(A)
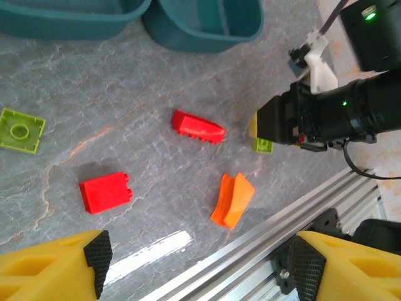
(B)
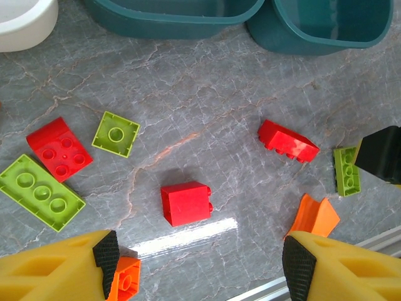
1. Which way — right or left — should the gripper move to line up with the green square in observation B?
left
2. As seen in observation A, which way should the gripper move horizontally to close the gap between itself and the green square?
left
